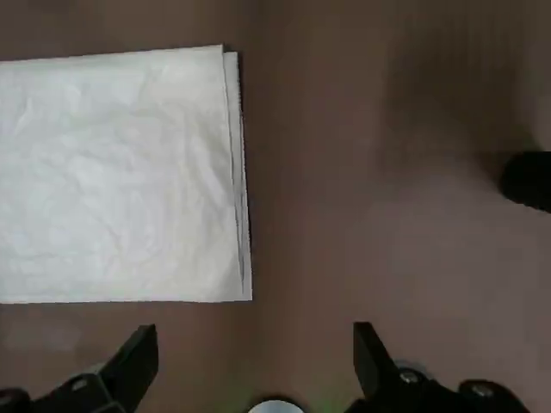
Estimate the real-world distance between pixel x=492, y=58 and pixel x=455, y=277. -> Straight line: 38.8 centimeters.
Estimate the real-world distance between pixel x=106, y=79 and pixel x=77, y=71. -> Straight line: 5.4 centimeters.
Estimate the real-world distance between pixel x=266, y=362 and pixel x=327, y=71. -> Straight line: 57.5 centimeters.
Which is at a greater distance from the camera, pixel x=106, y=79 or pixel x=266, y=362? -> It's pixel x=266, y=362.
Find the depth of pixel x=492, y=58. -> It's roughly 54.5 centimeters from the lens.
